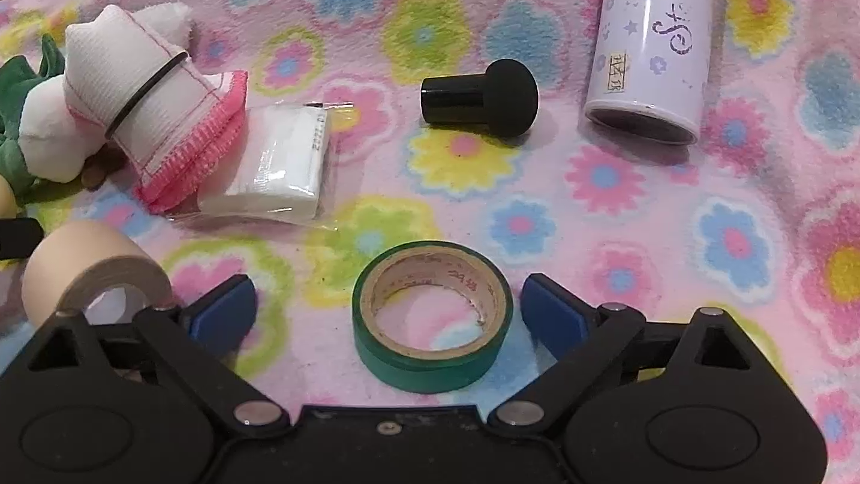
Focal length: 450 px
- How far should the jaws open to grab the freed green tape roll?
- Looks like 44 millimetres.
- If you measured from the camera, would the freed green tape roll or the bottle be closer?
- It's the freed green tape roll.
